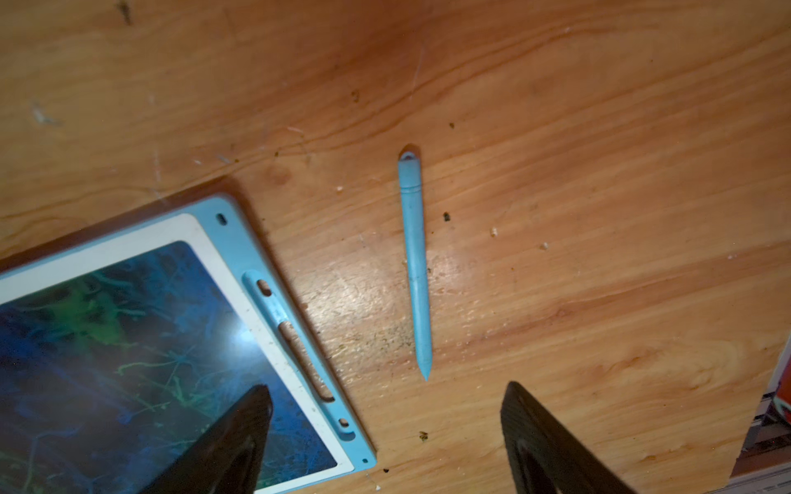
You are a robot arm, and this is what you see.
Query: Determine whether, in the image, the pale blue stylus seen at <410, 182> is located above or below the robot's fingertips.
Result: Above.
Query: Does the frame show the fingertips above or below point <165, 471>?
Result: Above.
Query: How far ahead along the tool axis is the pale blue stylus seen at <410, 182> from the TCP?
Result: 4.9 centimetres.
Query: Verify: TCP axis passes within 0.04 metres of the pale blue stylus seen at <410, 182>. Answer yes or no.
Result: No.
